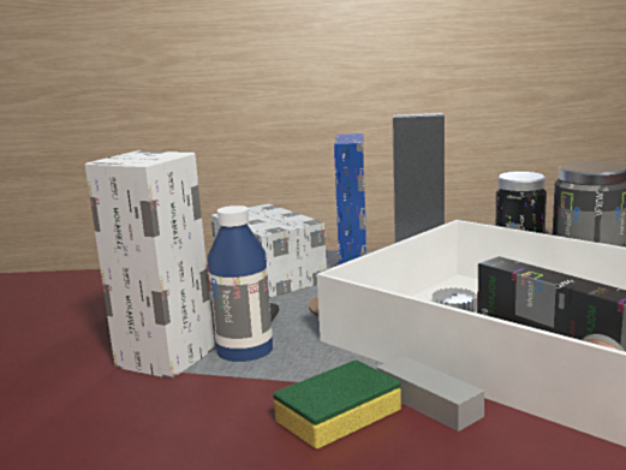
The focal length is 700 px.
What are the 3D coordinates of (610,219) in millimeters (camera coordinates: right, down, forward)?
(345, -18, 806)

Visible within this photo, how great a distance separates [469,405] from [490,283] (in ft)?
0.506

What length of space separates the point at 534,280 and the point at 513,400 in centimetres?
11.4

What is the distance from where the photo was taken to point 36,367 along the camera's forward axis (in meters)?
0.723

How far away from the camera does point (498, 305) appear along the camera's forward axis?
676 millimetres

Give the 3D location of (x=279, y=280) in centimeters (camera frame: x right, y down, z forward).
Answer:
(-4.2, 5.7, 88.0)

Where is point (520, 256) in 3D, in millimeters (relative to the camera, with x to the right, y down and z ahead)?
(251, 26, 843)

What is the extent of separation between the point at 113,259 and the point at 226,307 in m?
0.116

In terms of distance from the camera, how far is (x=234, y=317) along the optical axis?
69.4 cm

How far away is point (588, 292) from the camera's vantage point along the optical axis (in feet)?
1.951

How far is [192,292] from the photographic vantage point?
697 mm

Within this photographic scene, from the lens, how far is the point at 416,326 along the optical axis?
64.6 cm

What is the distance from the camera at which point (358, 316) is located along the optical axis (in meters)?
0.696

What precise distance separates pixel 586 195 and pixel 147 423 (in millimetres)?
540

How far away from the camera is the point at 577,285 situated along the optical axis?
2.009ft

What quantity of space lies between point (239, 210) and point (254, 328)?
0.387ft

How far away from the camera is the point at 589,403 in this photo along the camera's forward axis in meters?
0.540

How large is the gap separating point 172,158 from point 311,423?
0.912ft
